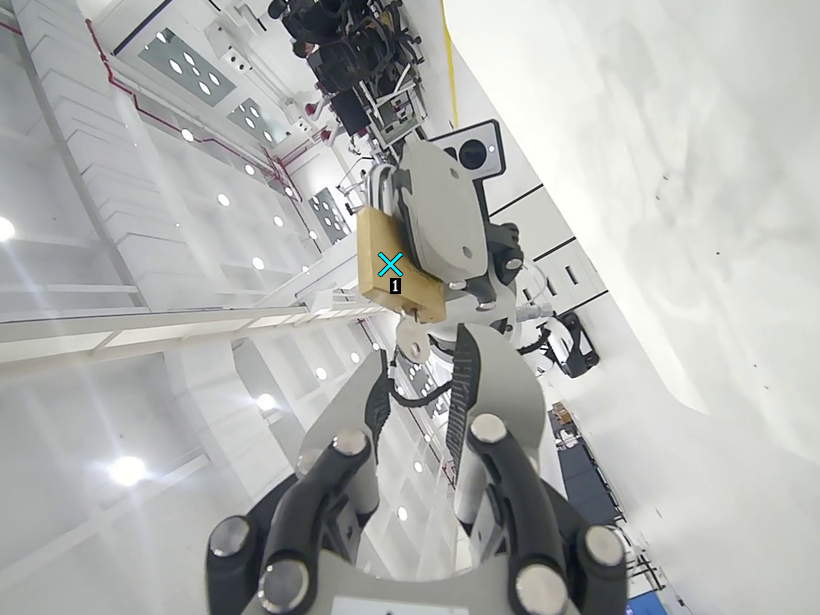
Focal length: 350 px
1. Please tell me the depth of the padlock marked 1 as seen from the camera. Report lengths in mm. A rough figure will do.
121 mm
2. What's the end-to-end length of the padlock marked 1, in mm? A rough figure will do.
43 mm
